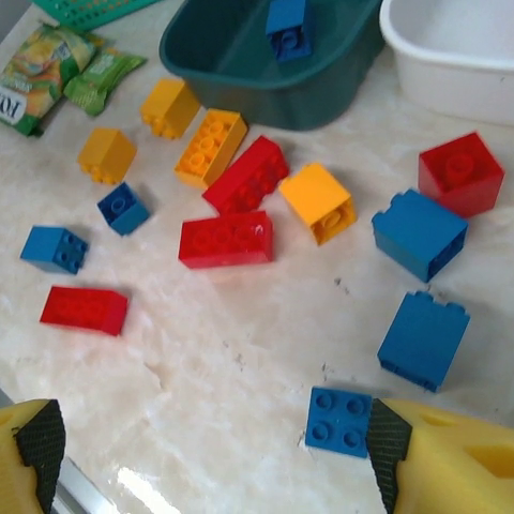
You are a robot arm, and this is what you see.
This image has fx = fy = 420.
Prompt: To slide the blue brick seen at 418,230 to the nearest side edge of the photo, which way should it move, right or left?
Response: right

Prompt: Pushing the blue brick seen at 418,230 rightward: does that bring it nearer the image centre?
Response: no

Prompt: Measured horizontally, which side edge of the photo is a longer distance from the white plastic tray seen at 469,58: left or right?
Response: left

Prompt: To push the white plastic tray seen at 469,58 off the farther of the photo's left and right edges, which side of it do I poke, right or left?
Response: right

